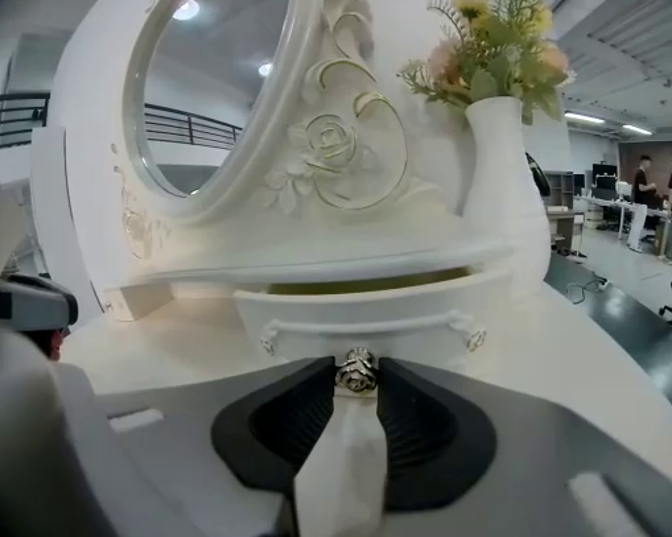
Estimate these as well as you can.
Q1. I'm trying to figure out how much farther back the spot at [202, 135] is than the spot at [283, 112]. Any idea? Round it.
A1. 2.94 m

Q2. What is the depth value of the spot at [281, 140]? Round it.
A2. 0.23 m

Q3. By how much does the camera's distance to the spot at [235, 184] exceed its distance to the spot at [479, 111]? Round it.
A3. 0.12 m

Q4. Checking: how far is the spot at [470, 206] from my camera right now? Round it.
A4. 0.18 m

Q5. Estimate the camera's range to the spot at [438, 122]. Round it.
A5. 0.18 m

